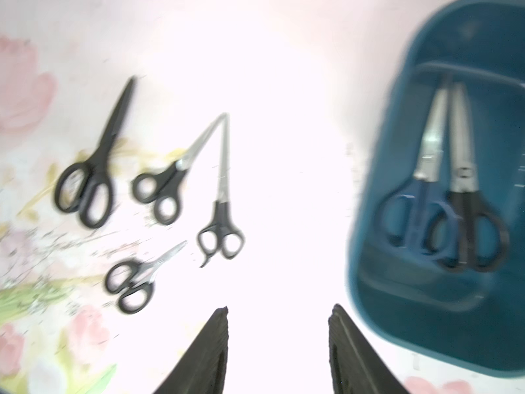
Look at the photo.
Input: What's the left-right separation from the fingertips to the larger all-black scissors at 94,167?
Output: Approximately 21.7 cm left.
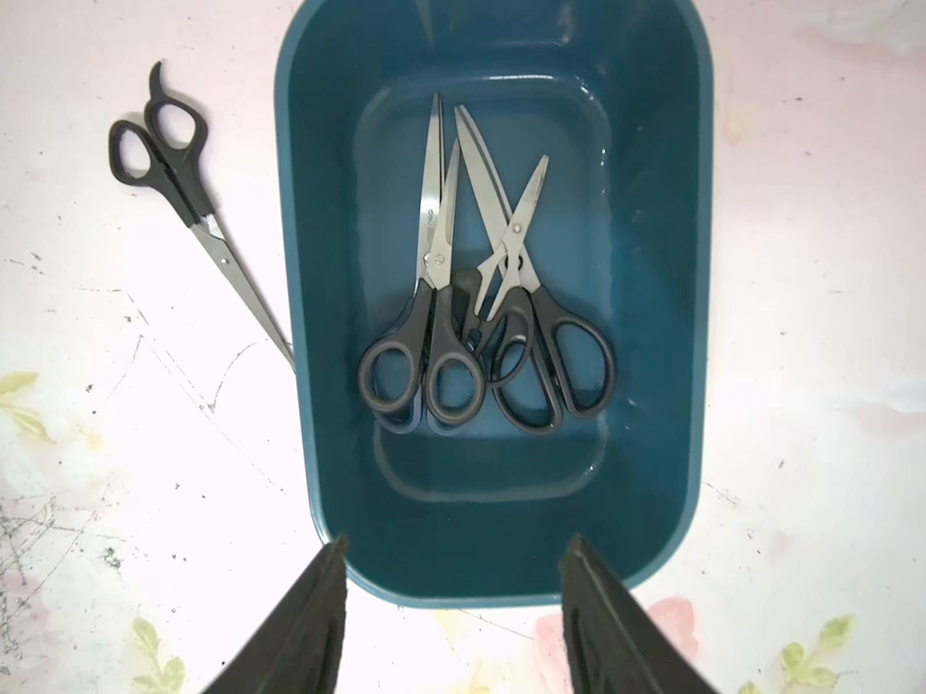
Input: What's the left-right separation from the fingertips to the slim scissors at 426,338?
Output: Approximately 1.4 cm left.
